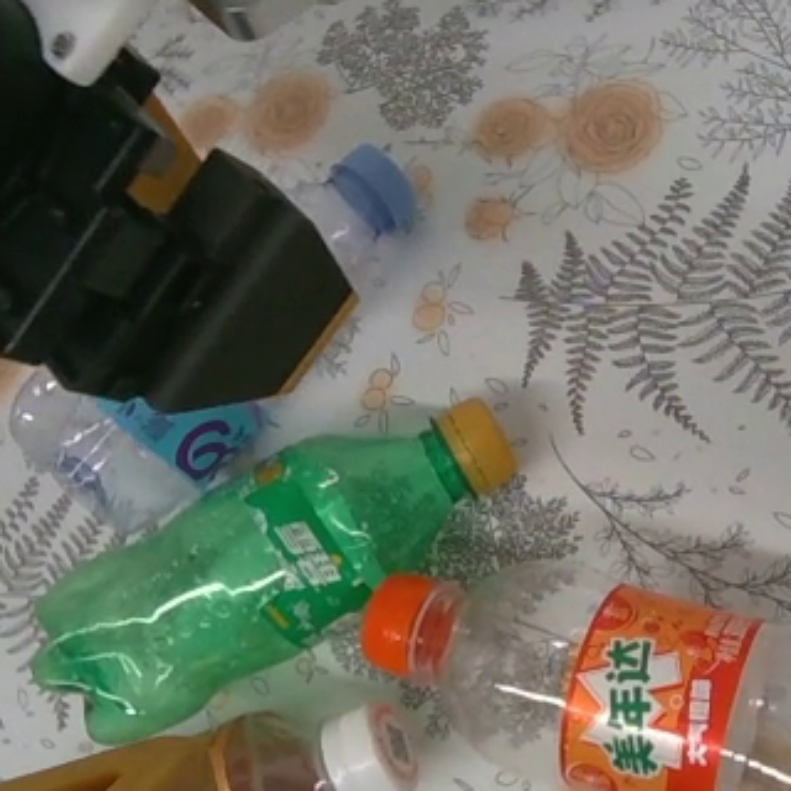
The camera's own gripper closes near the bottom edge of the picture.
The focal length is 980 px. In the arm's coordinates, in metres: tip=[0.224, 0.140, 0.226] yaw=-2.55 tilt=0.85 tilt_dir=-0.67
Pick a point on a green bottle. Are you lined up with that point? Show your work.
Green bottle: at (216, 599)
Going straight down, the gripper lands at: (750, 776)
Gap right in the picture ≈ -0.155 m
Gap up in the picture ≈ 0.050 m
Picture right, in the arm's axes = (cos(yaw), sin(yaw)) = (cos(-2.55), sin(-2.55)) = (-0.830, -0.558)
Picture up, in the arm's axes = (-sin(yaw), cos(yaw)) = (0.558, -0.830)
Move = gap right × picture right + gap up × picture up = -0.155 × (-0.830, -0.558) + 0.050 × (0.558, -0.830) = (0.157, 0.045) m
Goal = tip + move = (0.224, 0.140) + (0.157, 0.045) = (0.381, 0.185) m
Distance to move = √(0.157² + 0.045²) = 0.163 m
Lined up (within 0.02 m)? 0.163 ≥ 0.02, so no
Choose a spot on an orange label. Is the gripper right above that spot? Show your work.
Orange label: at (661, 666)
Going straight down, the gripper lands at: (750, 776)
Gap right in the picture ≈ -0.020 m
Gap up in the picture ≈ 0.026 m
Picture right, in the arm's axes = (cos(yaw), sin(yaw)) = (cos(-2.55), sin(-2.55)) = (-0.830, -0.558)
Picture up, in the arm's axes = (-sin(yaw), cos(yaw)) = (0.558, -0.830)
Move = gap right × picture right + gap up × picture up = -0.020 × (-0.830, -0.558) + 0.026 × (0.558, -0.830) = (0.031, -0.010) m
Goal = tip + move = (0.224, 0.140) + (0.031, -0.010) = (0.255, 0.130) m
Distance to move = √(0.031² + (-0.010)²) = 0.033 m
Lined up (within 0.02 m)? 0.033 ≥ 0.02, so no
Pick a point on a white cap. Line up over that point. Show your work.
White cap: at (369, 755)
Going straight down, the gripper lands at: (750, 776)
Gap right in the picture ≈ -0.108 m
Gap up in the picture ≈ 0.005 m
Picture right, in the arm's axes = (cos(yaw), sin(yaw)) = (cos(-2.55), sin(-2.55)) = (-0.830, -0.558)
Picture up, in the arm's axes = (-sin(yaw), cos(yaw)) = (0.558, -0.830)
Move = gap right × picture right + gap up × picture up = -0.108 × (-0.830, -0.558) + 0.005 × (0.558, -0.830) = (0.092, 0.056) m
Goal = tip + move = (0.224, 0.140) + (0.092, 0.056) = (0.316, 0.196) m
Distance to move = √(0.092² + 0.056²) = 0.108 m
Already lined up (within 0.02 m)? 0.108 ≥ 0.02, so no
